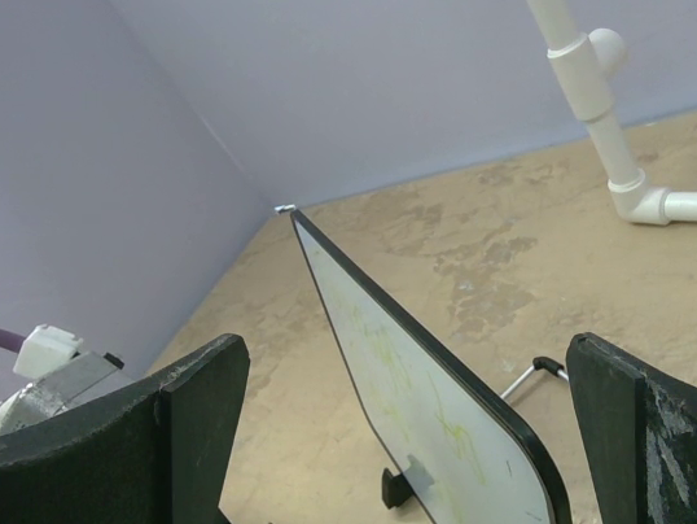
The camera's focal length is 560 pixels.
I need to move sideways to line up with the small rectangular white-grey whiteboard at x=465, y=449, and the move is 23 millimetres to the right.
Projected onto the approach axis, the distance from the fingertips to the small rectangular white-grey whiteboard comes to 27 millimetres.
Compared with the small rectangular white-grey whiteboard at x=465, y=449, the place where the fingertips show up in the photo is higher.
